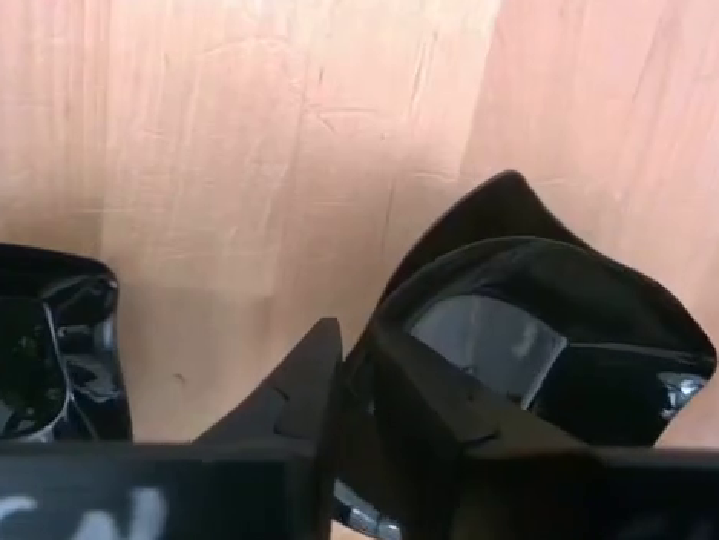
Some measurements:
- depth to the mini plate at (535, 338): 5.2 inches
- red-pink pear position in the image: not in this picture
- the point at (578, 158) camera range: 5.9 inches
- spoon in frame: no
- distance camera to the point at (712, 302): 7.1 inches
